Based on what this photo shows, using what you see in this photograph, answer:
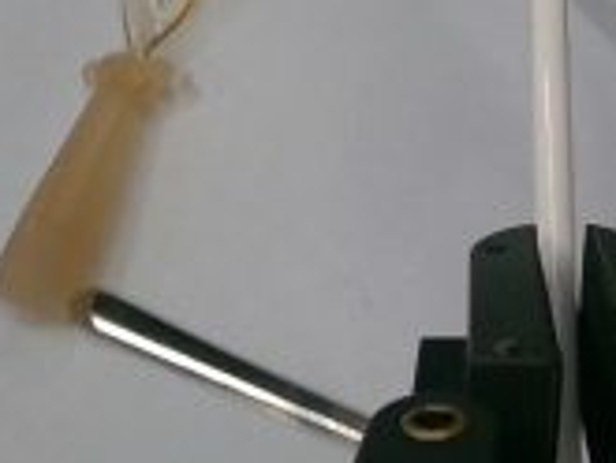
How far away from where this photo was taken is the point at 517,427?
0.233ft

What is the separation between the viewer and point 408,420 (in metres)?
0.069

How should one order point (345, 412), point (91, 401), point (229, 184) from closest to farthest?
point (345, 412) → point (91, 401) → point (229, 184)

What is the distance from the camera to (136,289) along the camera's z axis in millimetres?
214

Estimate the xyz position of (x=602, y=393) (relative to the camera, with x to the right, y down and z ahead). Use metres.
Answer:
(0.030, 0.017, 0.078)

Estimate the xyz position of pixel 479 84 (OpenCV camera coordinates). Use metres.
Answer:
(0.047, -0.040, 0.217)

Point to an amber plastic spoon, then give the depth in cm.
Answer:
[87,192], 22.1 cm

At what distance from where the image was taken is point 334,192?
0.212 meters

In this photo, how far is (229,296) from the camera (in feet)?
0.674

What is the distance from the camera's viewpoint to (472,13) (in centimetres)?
23.1

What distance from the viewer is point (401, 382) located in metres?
0.181

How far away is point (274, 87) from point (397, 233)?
6.3cm

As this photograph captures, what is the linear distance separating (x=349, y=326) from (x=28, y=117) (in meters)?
0.123

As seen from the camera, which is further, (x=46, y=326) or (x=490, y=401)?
(x=46, y=326)

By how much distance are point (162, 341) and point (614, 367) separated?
144 millimetres

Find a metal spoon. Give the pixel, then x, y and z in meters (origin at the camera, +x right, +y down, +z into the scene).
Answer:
(218, 364), at (-0.020, 0.031, 0.196)

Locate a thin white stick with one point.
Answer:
(546, 9)

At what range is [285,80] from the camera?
0.778 feet

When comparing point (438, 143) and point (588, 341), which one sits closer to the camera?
point (588, 341)

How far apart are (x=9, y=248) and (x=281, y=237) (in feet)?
0.208
